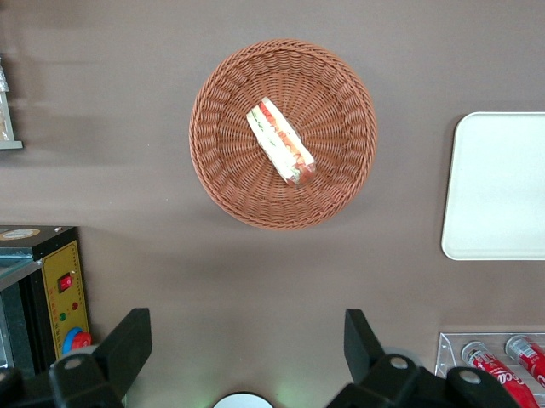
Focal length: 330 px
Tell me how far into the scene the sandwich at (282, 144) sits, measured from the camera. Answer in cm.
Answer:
47.2 centimeters
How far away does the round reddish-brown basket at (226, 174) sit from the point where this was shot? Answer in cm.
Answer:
57.0 centimeters
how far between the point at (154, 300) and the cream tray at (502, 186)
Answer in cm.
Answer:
67.8 centimeters
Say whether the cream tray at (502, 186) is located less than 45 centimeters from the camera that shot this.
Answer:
nope
